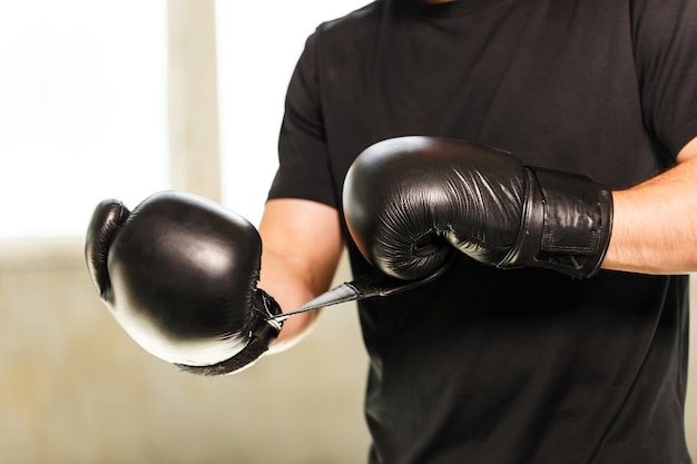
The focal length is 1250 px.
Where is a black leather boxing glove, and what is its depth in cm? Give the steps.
Location: (472, 209)
Edge pixels: (343, 194), (610, 227)
Size in pixels = √((610 - 343)² + (227 - 194)²) = 269 px
Real size ≈ 26.5 cm
Depth = focal length × real size / size in pixels = 1250 × 26.5 / 269 = 123.1 cm
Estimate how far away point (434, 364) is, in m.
1.471
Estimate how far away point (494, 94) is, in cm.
145.0
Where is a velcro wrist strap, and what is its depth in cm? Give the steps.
Location: (562, 224)
Edge pixels: (556, 269), (571, 174)
Size in pixels = √((571 - 556)² + (269 - 174)²) = 96 px
Real size ≈ 9.5 cm
Depth = focal length × real size / size in pixels = 1250 × 9.5 / 96 = 123.7 cm
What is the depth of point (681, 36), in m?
1.316
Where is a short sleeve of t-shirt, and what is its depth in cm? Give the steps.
Location: (304, 139)
Edge pixels: (304, 197), (313, 35)
Size in pixels = √((313 - 304)² + (197 - 35)²) = 162 px
Real size ≈ 20.9 cm
Depth = focal length × real size / size in pixels = 1250 × 20.9 / 162 = 161.3 cm
